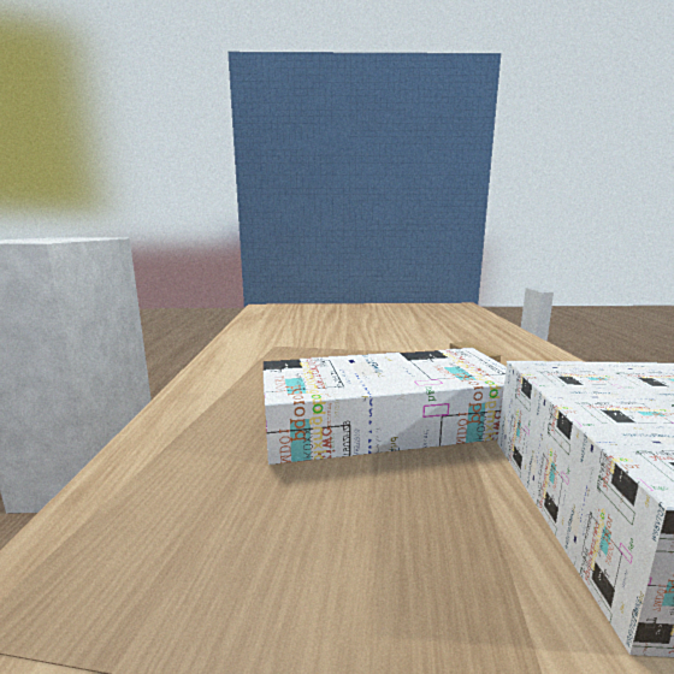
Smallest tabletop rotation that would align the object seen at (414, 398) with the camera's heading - 79 degrees
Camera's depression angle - 15 degrees
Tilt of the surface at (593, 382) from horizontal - 0 degrees
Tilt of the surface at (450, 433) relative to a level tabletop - 90 degrees
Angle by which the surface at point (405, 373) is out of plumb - 90 degrees
